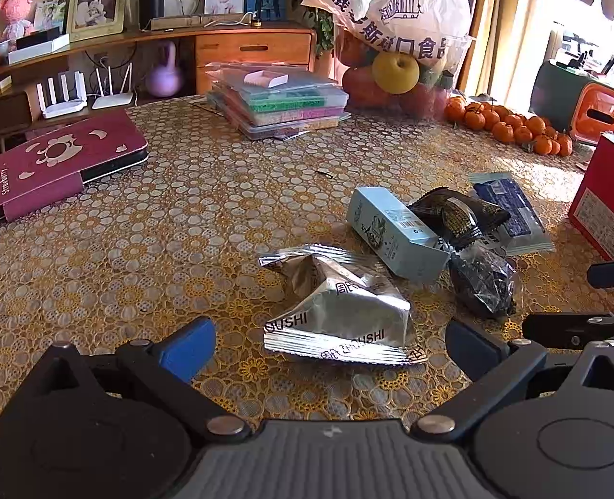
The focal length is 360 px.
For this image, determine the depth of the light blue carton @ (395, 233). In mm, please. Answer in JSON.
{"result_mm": 238}
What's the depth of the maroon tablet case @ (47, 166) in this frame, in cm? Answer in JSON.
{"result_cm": 30.9}
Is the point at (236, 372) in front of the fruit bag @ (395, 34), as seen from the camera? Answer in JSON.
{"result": true}
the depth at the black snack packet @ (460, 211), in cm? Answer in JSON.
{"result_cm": 23.6}
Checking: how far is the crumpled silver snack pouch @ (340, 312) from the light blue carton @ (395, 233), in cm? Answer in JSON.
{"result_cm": 8.4}
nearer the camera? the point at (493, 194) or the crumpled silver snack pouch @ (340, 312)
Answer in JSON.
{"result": "crumpled silver snack pouch @ (340, 312)"}
